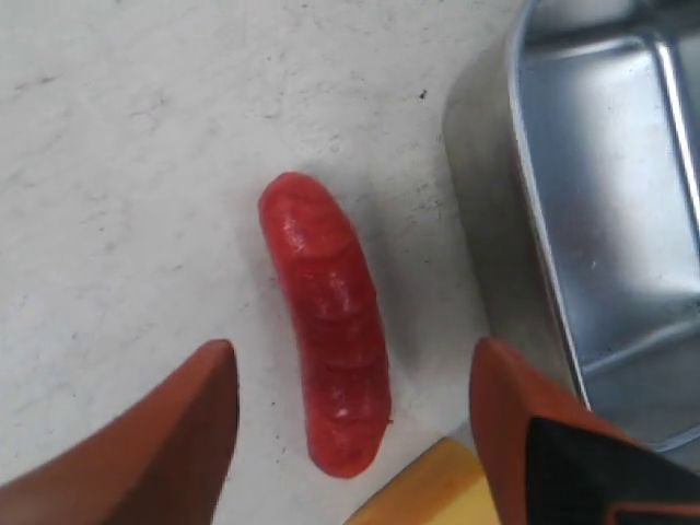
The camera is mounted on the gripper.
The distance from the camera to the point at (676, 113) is 21.8 cm.
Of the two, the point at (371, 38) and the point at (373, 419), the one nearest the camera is the point at (373, 419).
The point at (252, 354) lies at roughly 17.2 cm from the camera.
